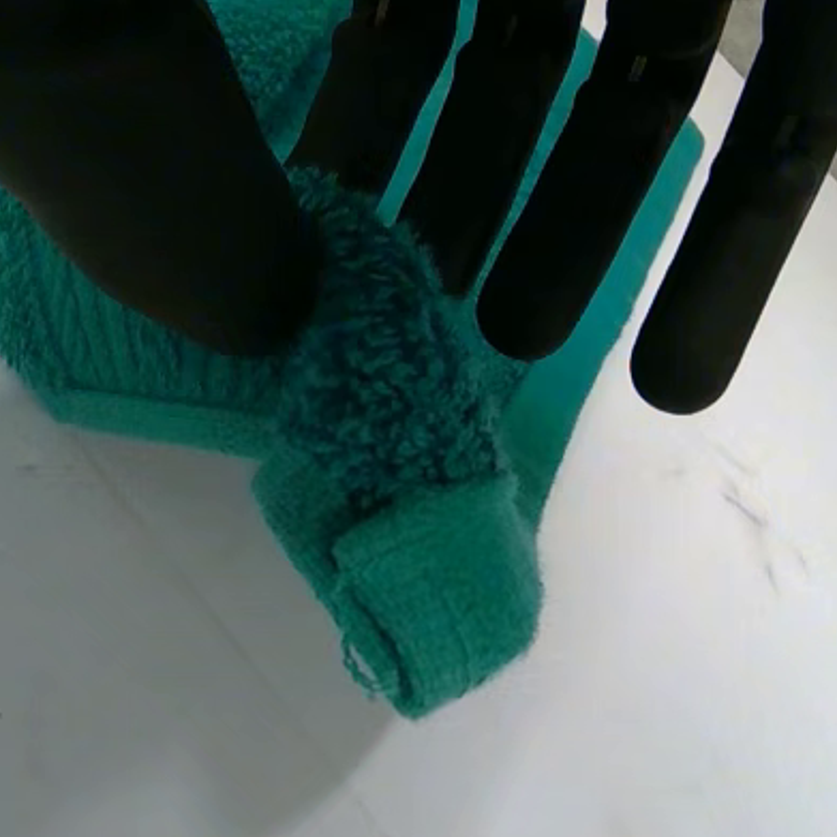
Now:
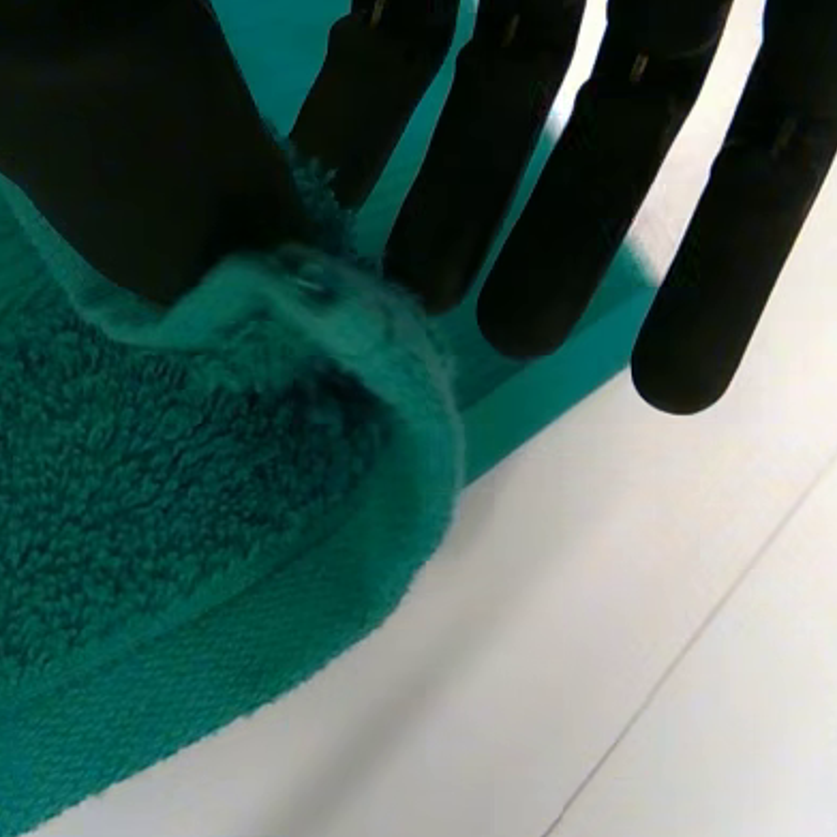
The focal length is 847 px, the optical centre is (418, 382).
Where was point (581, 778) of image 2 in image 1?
out of view
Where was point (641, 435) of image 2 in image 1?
out of view
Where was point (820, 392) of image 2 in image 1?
out of view
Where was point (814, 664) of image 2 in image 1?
out of view
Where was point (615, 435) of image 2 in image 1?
[817, 804]
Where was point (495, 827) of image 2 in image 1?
out of view
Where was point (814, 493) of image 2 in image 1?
out of view
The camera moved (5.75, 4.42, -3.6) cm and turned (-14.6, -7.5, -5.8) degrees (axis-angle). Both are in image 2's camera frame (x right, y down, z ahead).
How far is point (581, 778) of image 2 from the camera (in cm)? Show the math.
In image 1: out of view, so can't triangulate
Depth by eye ≈ 22.6 cm
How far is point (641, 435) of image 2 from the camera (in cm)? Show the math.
In image 1: out of view, so can't triangulate
Depth by eye ≈ 24.8 cm
